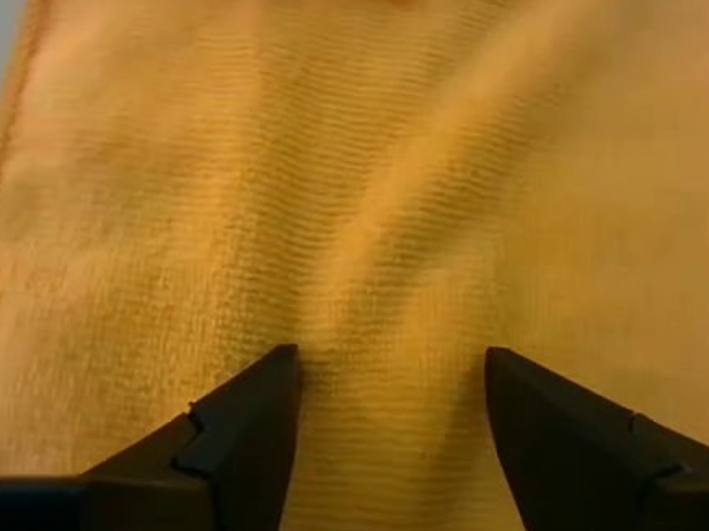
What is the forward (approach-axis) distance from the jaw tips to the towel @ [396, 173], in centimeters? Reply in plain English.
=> The along-axis distance from the fingertips to the towel @ [396, 173] works out to 2.4 centimeters.
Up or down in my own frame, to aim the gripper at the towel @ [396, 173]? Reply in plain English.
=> For pointing at the towel @ [396, 173], the required vertical shift in the tool frame is up.
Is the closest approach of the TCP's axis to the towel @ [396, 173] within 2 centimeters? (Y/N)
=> N
